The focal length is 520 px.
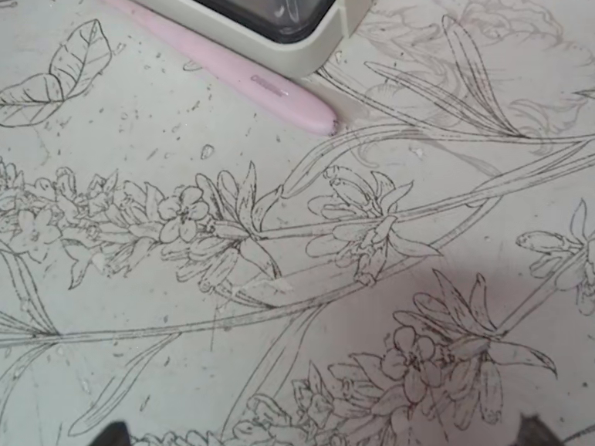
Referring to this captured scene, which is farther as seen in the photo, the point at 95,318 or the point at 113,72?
the point at 113,72

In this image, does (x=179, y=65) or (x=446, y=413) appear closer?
(x=446, y=413)

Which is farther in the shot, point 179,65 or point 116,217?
point 179,65

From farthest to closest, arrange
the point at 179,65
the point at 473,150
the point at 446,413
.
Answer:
1. the point at 179,65
2. the point at 473,150
3. the point at 446,413

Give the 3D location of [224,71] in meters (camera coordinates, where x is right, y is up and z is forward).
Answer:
(-0.032, 0.063, 0.224)

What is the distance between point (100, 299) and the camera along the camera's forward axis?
0.676 feet

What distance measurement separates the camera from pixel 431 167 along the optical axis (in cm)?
20.3

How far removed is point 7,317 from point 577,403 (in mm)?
206

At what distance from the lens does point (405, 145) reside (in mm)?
208

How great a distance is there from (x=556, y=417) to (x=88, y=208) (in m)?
0.19

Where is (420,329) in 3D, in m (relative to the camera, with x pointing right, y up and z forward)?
(0.043, -0.034, 0.186)

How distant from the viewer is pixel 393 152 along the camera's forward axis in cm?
20.7

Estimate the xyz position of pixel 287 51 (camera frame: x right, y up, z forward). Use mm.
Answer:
(-4, 67, 209)

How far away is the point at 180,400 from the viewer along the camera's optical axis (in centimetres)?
19.1

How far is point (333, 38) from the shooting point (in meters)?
0.22

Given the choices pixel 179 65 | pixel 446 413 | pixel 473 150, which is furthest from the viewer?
pixel 179 65

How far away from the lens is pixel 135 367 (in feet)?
0.64

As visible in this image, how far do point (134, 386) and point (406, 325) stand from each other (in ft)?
0.32

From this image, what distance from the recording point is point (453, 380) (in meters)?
0.18

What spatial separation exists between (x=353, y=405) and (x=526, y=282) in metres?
0.07

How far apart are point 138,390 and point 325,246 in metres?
0.08

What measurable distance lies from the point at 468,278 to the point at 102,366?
135 millimetres

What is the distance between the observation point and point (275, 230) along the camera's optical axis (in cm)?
20.5
